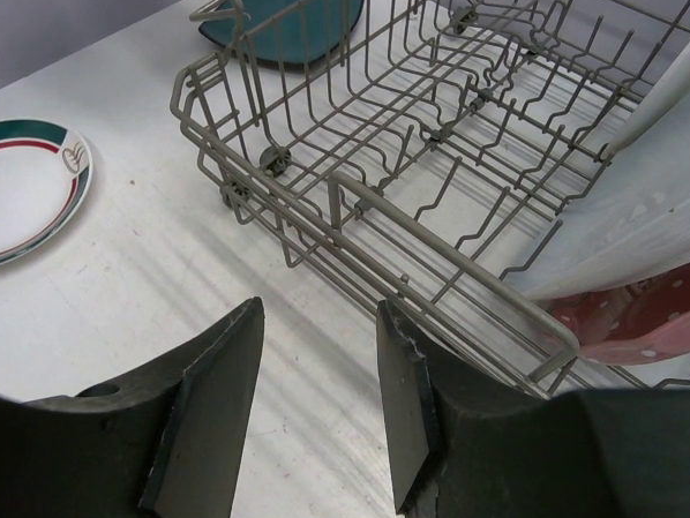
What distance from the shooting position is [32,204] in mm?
455

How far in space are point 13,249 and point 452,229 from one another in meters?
0.42

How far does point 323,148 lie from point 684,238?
1.177ft

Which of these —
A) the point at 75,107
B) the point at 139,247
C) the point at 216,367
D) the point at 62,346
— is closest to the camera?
the point at 216,367

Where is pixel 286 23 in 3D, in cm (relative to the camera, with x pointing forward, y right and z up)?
(59.7, -7.8, 31.3)

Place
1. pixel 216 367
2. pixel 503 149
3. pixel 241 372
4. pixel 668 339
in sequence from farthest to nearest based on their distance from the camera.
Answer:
pixel 503 149
pixel 668 339
pixel 241 372
pixel 216 367

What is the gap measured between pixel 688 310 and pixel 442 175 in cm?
27.9

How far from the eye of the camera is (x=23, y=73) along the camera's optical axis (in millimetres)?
588

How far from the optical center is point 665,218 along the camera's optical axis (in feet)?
0.61

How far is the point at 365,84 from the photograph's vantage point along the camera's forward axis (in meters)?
0.56

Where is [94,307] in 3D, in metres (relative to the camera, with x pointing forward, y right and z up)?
(0.403, -0.227, -0.044)

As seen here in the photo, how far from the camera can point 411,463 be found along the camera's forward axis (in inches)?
3.56

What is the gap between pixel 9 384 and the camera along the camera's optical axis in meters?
0.37

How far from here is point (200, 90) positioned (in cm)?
34.5

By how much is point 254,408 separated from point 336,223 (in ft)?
0.60

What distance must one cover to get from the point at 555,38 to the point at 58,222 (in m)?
0.59

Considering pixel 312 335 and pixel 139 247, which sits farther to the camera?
pixel 139 247

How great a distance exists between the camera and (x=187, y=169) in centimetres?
48.7

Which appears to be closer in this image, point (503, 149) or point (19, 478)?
point (19, 478)

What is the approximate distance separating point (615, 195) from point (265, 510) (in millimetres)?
327

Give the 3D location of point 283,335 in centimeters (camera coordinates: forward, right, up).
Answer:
(39.1, -5.4, -6.6)

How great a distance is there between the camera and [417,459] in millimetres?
84

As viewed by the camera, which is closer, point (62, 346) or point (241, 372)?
point (241, 372)
